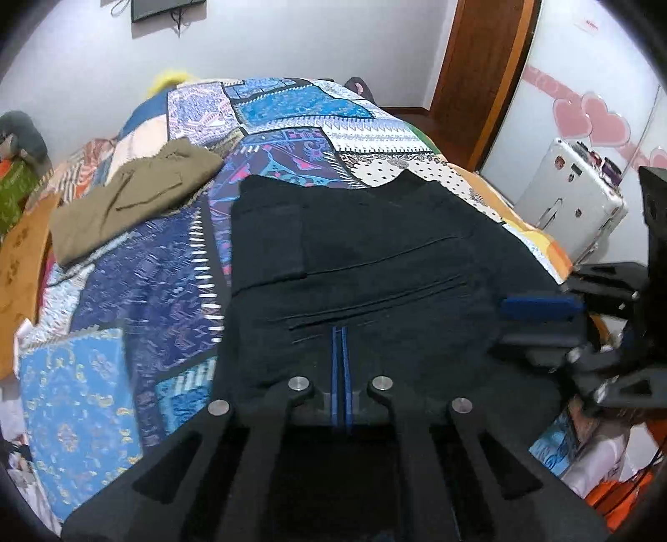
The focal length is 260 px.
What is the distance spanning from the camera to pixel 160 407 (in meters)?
0.144

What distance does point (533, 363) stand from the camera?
9.6 cm

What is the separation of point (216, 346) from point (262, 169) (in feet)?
0.782

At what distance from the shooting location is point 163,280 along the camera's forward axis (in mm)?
226

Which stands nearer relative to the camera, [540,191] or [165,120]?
[165,120]

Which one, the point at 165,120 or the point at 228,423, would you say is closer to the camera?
the point at 228,423

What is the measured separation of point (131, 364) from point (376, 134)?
0.510m

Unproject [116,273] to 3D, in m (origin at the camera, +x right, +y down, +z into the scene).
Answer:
(-0.258, 0.004, 0.222)

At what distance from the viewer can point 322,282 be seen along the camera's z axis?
128 millimetres

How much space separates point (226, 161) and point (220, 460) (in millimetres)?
344

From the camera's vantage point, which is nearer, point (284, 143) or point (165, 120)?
point (284, 143)

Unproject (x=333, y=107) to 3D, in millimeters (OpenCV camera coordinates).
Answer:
(-3, -338, 459)

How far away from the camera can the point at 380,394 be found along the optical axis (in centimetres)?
7.6

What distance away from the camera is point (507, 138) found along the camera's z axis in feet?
3.340

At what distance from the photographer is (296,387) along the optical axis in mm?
80

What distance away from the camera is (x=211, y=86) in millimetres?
535

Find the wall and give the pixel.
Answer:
[588,25]

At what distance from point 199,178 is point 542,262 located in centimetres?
53.2
